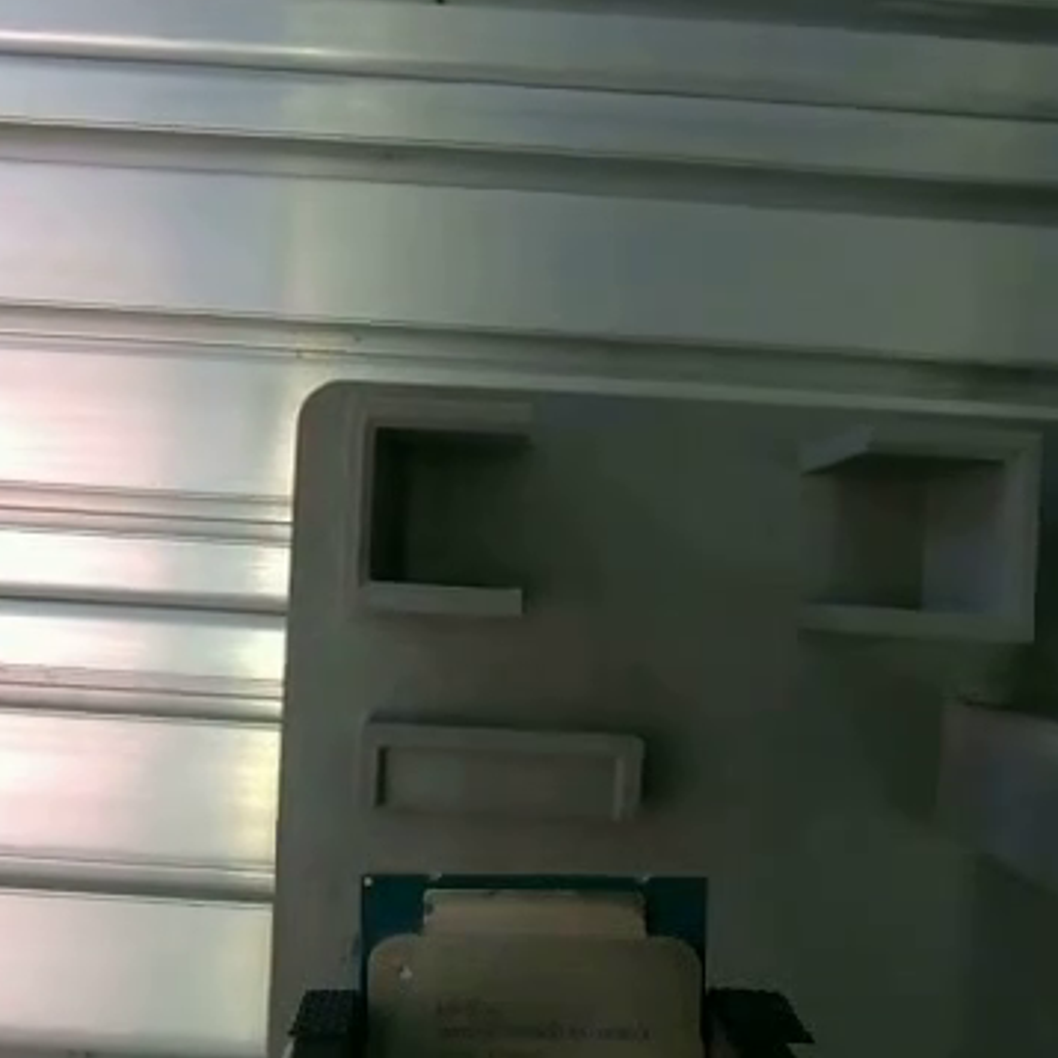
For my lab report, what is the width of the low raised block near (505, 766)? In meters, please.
about 0.018 meters
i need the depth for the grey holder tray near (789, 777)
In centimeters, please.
about 25.1 centimeters
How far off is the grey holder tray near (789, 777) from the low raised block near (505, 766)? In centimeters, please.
about 6.2 centimeters
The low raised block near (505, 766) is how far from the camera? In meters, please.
about 0.239 meters
